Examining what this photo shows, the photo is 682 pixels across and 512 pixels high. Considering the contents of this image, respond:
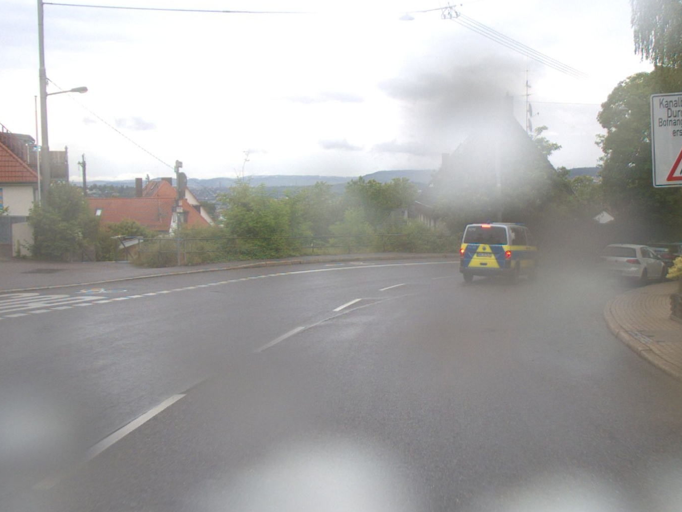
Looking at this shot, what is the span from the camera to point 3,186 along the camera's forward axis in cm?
5213

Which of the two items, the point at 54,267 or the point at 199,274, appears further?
the point at 54,267

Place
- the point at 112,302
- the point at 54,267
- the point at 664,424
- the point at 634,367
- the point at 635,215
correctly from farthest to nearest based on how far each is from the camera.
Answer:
the point at 635,215, the point at 54,267, the point at 112,302, the point at 634,367, the point at 664,424

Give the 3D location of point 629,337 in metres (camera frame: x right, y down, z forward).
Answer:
(4.70, 1.27, 12.92)

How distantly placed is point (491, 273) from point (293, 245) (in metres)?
11.5

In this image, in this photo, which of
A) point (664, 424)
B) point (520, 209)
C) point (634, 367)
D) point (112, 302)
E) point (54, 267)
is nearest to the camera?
point (664, 424)

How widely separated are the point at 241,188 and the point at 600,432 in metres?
29.4

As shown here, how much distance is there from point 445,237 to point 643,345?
106 feet

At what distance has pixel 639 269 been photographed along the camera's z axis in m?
28.2

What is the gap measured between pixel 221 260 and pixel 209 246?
45.1 inches

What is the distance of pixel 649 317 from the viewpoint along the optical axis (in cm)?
1581

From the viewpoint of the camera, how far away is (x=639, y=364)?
10.5 meters

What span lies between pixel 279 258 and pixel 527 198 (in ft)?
63.1

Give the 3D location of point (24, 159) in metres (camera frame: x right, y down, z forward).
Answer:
(-21.15, -6.20, 55.88)

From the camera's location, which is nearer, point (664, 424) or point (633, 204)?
point (664, 424)

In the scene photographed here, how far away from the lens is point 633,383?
9.05 m

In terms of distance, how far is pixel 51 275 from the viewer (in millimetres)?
26404

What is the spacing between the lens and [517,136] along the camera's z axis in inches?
1913

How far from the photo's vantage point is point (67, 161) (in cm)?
6100

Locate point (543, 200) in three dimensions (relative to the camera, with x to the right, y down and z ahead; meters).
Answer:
(12.18, -3.17, 47.95)

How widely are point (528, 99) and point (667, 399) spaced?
4832 cm

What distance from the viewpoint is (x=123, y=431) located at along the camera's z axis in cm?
655

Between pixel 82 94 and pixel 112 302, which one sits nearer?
pixel 112 302
